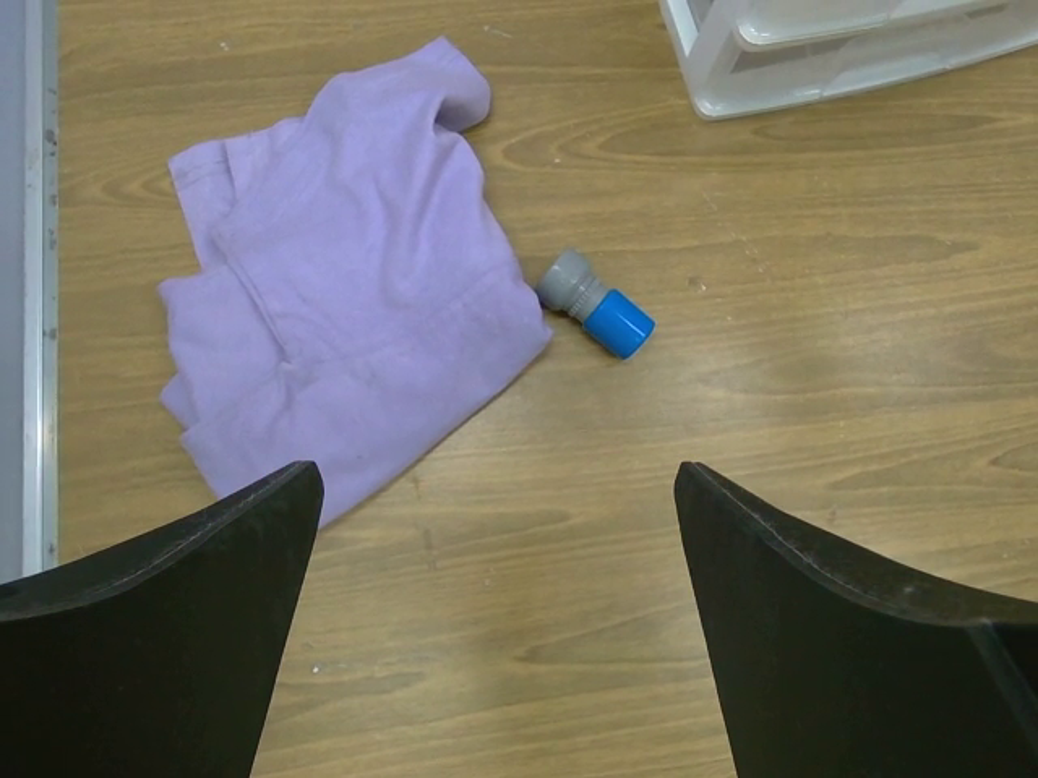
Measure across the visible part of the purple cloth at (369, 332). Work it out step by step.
Real size: about 20.4 cm
Opposite edges: (269, 130), (427, 449)
Size in the image = sqrt((427 - 269)^2 + (449 - 130)^2) = 356 px
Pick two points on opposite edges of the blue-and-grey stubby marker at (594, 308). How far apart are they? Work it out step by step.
Real size: about 6.3 cm
Opposite edges: (550, 269), (638, 347)
Size in the image = sqrt((638 - 550)^2 + (347 - 269)^2) = 118 px
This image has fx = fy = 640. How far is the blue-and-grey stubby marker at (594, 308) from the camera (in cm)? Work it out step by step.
Distance = focal length * real size / size in the image = 640 * 6.3 / 118 = 34.2 cm
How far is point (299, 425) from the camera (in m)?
0.316
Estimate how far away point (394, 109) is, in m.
0.328
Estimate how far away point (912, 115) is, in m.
0.390
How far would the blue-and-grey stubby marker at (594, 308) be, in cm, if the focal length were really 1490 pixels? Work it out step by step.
Distance = focal length * real size / size in the image = 1490 * 6.3 / 118 = 79.6 cm
